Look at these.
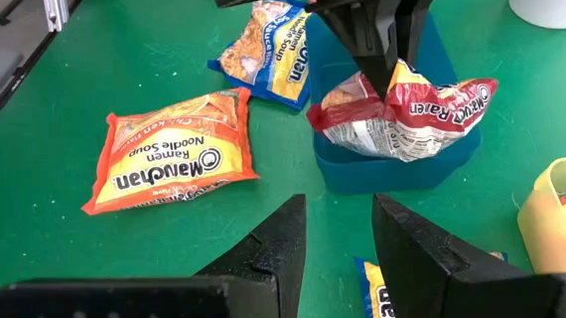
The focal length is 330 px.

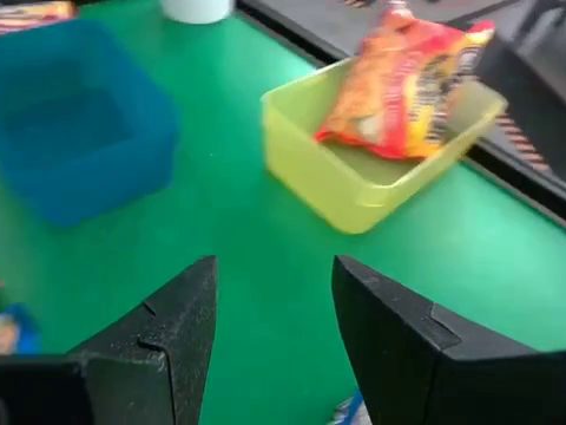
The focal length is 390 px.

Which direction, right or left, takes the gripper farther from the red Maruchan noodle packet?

left

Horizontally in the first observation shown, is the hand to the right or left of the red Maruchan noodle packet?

left

